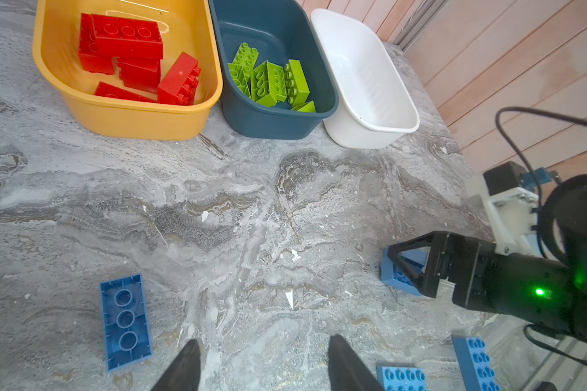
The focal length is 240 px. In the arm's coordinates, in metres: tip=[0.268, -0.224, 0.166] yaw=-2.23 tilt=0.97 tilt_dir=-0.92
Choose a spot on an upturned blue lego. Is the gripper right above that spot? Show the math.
Upturned blue lego: pixel (125, 323)
Spot straight below the gripper: (207, 341)
Gap right in the picture ≈ -0.070 m
Gap up in the picture ≈ 0.013 m
Picture right, in the arm's axes = (cos(yaw), sin(yaw)) = (cos(-2.23), sin(-2.23)) = (-0.612, -0.790)
Picture up, in the arm's axes = (-sin(yaw), cos(yaw)) = (0.790, -0.612)
Move = gap right * picture right + gap up * picture up = -0.070 * (-0.612, -0.790) + 0.013 * (0.790, -0.612) = (0.053, 0.047) m
New position = tip + move = (0.268, -0.224) + (0.053, 0.047) = (0.321, -0.177) m
Length of the move = sqrt(0.053^2 + 0.047^2) = 0.071 m
Lined up (within 0.02 m)? 0.071 >= 0.02, so no
